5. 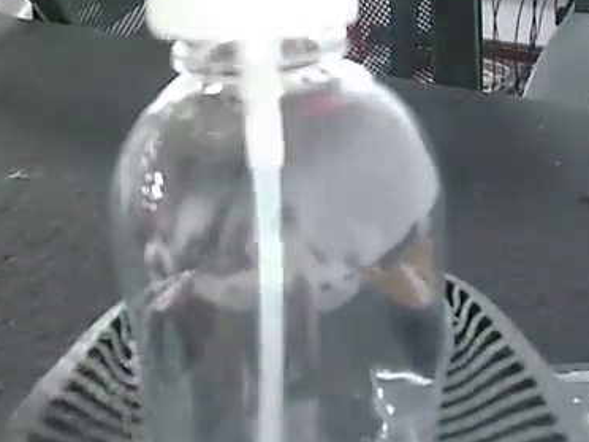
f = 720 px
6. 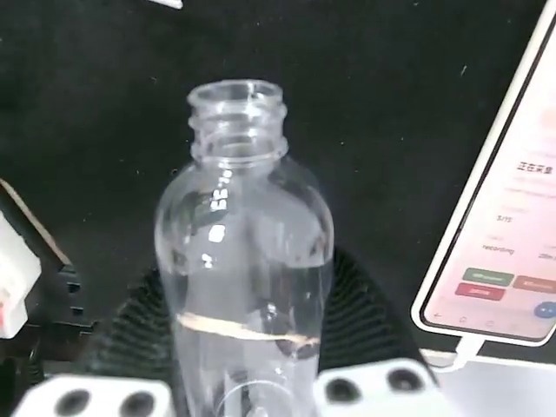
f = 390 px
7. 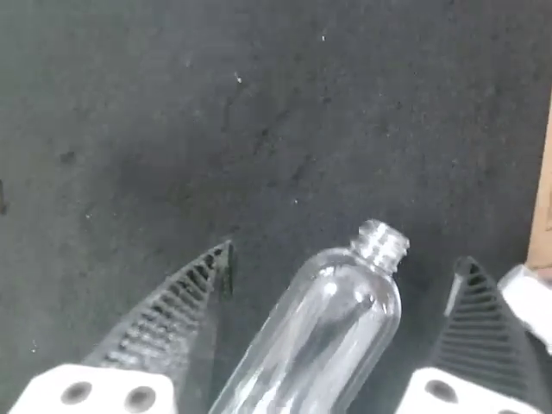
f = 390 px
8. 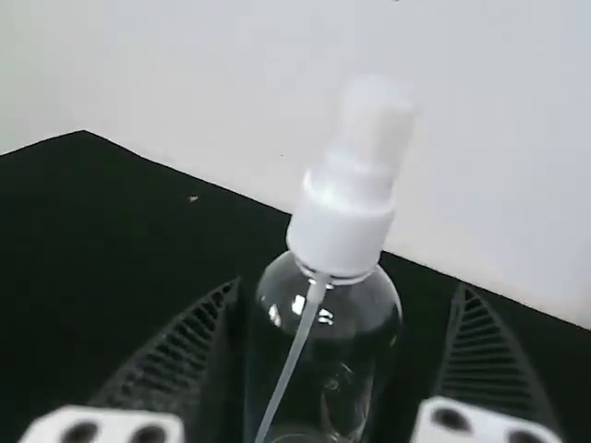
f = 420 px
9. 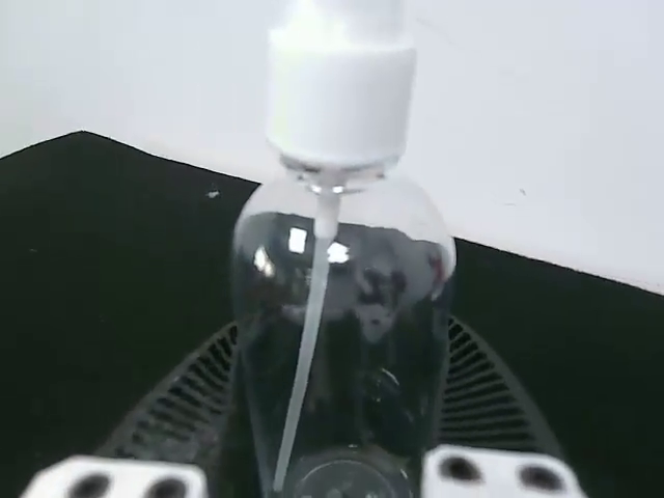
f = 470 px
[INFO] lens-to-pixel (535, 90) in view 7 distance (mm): 160
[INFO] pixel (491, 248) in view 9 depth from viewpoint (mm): 242
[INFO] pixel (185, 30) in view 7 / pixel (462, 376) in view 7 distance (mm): 208
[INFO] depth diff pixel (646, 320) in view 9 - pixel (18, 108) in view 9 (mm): -278
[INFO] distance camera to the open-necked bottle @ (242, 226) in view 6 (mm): 103
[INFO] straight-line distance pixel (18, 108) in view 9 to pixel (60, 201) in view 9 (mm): 263
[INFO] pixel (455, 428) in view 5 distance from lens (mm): 120
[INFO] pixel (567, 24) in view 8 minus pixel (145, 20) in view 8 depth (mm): -139
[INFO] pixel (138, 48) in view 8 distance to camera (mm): 359
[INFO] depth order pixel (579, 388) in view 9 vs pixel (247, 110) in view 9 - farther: pixel (247, 110) in view 9
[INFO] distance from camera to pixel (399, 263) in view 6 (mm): 203
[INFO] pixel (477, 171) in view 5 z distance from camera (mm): 354
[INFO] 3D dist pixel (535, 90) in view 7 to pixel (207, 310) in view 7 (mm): 156
